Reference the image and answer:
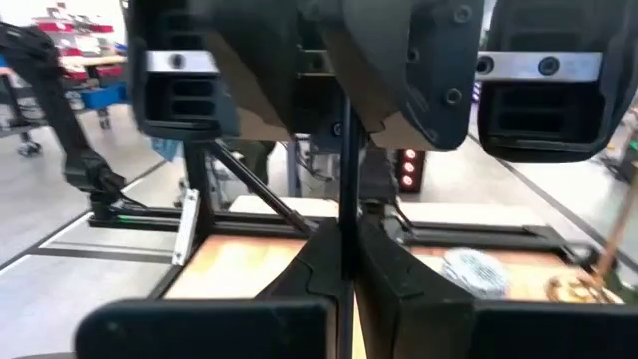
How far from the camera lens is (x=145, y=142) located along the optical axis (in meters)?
4.097

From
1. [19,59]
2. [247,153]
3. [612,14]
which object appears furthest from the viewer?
[247,153]

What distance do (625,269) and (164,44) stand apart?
8.430ft

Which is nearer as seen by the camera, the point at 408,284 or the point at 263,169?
the point at 408,284

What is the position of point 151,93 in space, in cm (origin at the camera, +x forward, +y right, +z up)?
(14.2, -7.4, 3.8)

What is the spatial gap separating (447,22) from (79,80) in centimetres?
520.4

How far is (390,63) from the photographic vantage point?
0.065 m

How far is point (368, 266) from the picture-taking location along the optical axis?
7.9 cm

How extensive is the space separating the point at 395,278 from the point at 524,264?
0.665 meters

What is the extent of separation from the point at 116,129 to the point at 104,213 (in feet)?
15.227

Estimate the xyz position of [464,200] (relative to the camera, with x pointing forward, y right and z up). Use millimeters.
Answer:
(2688, 1205, -173)

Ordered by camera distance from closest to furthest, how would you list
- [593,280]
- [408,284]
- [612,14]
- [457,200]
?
[408,284] < [612,14] < [593,280] < [457,200]

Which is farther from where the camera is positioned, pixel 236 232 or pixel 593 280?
pixel 236 232

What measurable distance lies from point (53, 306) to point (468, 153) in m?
3.821

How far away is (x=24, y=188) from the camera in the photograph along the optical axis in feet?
9.486

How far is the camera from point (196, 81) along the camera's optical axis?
0.147m

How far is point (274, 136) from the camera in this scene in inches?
4.46

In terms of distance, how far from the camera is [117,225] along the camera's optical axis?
0.736m

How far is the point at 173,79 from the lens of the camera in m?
0.147

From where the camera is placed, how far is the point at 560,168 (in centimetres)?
323.5

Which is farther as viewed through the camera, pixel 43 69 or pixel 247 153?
pixel 247 153

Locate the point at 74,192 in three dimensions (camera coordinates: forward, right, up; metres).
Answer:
(2.808, -2.144, -0.114)

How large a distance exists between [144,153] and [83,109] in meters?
1.154
